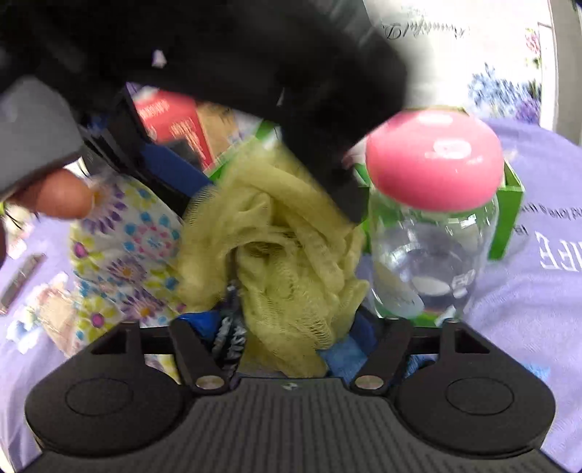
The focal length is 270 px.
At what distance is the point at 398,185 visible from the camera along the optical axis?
3.76 inches

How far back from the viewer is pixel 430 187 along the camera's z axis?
86 mm

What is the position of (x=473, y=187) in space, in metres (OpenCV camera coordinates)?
(0.065, -0.018, 0.080)

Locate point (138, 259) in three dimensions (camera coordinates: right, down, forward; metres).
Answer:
(-0.094, 0.014, 0.147)

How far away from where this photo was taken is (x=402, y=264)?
0.390ft

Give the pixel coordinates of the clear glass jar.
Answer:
[433, 258]

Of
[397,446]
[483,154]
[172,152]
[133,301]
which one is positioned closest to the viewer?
[397,446]

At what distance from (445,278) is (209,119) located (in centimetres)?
40.9

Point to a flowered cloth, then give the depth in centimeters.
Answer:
(123, 247), 13.8 centimeters

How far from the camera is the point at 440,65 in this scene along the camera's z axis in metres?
0.313

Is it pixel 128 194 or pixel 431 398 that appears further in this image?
pixel 128 194

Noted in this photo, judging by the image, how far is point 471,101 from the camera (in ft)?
1.070

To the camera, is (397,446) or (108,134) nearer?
(397,446)

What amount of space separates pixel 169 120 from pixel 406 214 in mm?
409

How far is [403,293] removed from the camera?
4.93 inches

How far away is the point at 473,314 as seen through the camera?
0.146 meters

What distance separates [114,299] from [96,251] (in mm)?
43

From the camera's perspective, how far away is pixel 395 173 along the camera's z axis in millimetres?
94

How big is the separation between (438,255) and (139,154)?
14.5 cm
